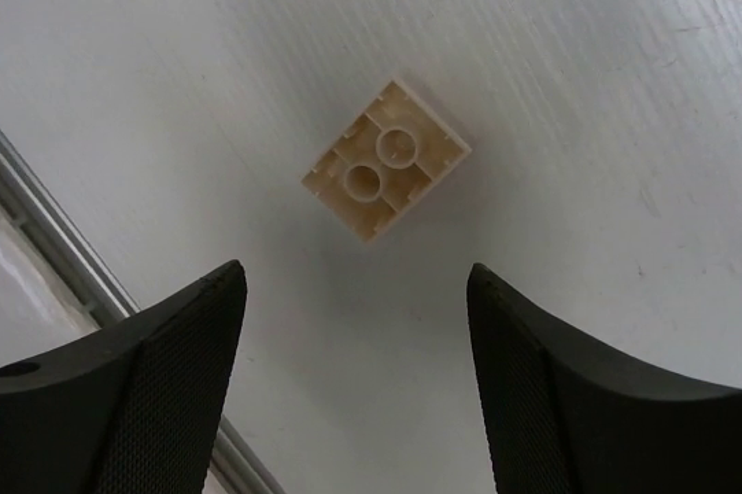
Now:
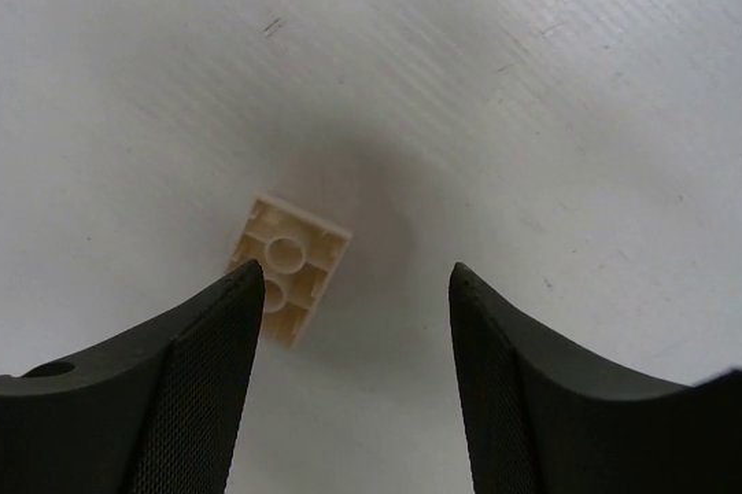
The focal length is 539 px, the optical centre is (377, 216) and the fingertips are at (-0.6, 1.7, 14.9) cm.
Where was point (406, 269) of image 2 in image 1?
[504, 206]
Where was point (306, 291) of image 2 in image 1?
[402, 193]
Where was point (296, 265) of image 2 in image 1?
[404, 162]
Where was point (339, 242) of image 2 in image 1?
[456, 152]
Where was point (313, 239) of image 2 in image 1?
[429, 142]
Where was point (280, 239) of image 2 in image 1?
[397, 130]
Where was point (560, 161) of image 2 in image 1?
[706, 147]
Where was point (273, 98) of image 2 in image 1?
out of view
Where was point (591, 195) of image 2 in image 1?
[725, 194]
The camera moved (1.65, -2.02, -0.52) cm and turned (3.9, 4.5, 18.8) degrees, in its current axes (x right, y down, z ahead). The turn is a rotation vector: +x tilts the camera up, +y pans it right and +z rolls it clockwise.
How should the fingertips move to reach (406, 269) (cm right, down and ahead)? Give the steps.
In image 1: (504, 206)
Lens distortion: small
Without the rotation = (504, 206) rotated by (-3.9, -4.5, -18.8) degrees = (457, 209)
Parallax in y = 209 - 269 = -60 px
Pixels from centre = 209 - 216 = -7 px
Depth = (focal length * move down - pixels from centre * move ahead) / parallax = (539 * (-2.02) - (-7) * (-0.52)) / (-60) = (-1088.78 - 3.64) / (-60) = -1092.42 / (-60) = 18.2 cm
Right of the camera = (x - centre x) * depth / focal length = (406 - 377) * 18.2 / 539 = 1.0 cm
Down from the camera = (y - centre y) * depth / focal length = (269 - 216) * 18.2 / 539 = 1.8 cm
Offset = (right, down, depth) - fingertips = (1.0, 1.8, 18.2) - (-0.6, 1.7, 14.9) = (1.6, 0.1, 3.3) cm
Between the fingers? no
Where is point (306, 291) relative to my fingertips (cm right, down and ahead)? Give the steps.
In image 1: (402, 193)
Lens distortion: small
Without the rotation = (402, 193) rotated by (-3.9, -4.5, -18.8) degrees = (358, 229)
Parallax in y = 229 - 291 = -62 px
Pixels from centre = 229 - 216 = 13 px
Depth = (focal length * move down - pixels from centre * move ahead) / parallax = (539 * (-2.02) - 13 * (-0.52)) / (-62) = (-1088.78 - (-6.76)) / (-62) = -1082.02 / (-62) = 17.5 cm
Right of the camera = (x - centre x) * depth / focal length = (306 - 377) * 17.5 / 539 = -2.3 cm
Down from the camera = (y - centre y) * depth / focal length = (291 - 216) * 17.5 / 539 = 2.4 cm
Offset = (right, down, depth) - fingertips = (-2.3, 2.4, 17.5) - (-0.6, 1.7, 14.9) = (-1.7, 0.7, 2.6) cm
Between the fingers? no
